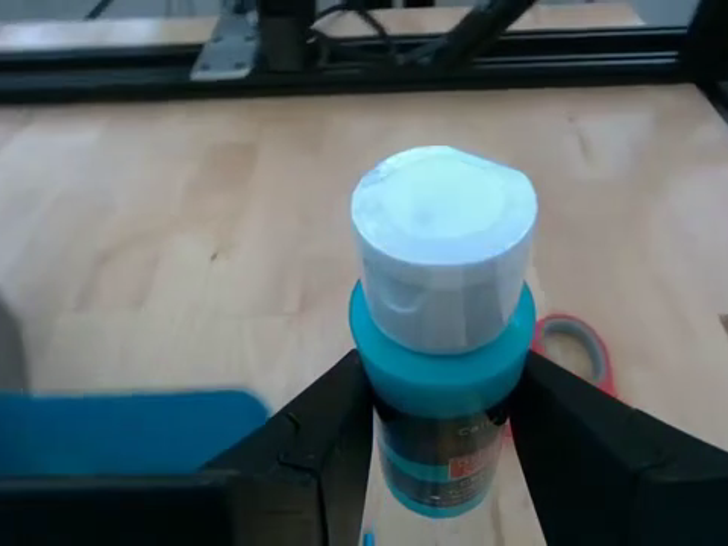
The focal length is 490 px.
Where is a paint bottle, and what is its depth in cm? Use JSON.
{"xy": [445, 205], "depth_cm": 6.7}
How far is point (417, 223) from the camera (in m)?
0.065
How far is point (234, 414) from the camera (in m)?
0.180
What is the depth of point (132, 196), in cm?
35.1
